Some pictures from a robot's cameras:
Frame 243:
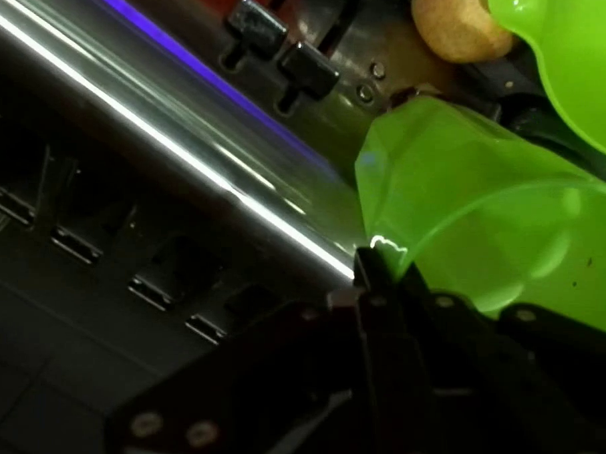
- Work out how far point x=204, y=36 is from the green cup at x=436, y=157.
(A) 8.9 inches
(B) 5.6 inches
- (B)
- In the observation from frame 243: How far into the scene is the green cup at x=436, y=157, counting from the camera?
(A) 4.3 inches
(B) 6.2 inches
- (B)
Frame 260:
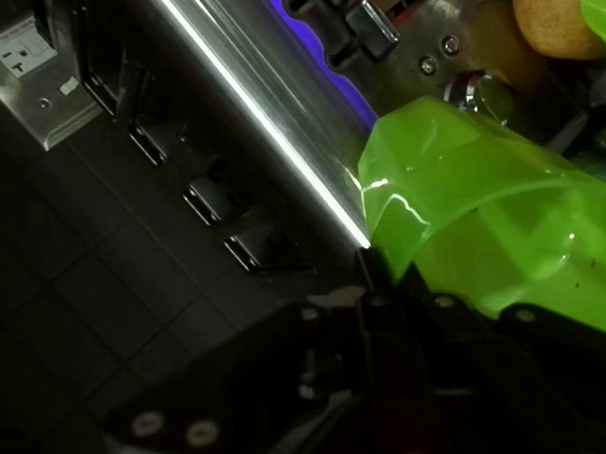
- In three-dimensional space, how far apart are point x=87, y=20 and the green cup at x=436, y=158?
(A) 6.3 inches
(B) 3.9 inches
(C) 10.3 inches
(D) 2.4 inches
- (C)
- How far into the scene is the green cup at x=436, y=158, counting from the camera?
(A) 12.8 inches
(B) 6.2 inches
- (B)
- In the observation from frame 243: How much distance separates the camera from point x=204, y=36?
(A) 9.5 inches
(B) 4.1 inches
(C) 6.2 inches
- (A)
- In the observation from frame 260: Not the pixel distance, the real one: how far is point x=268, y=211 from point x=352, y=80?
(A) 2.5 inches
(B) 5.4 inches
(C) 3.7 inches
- (C)
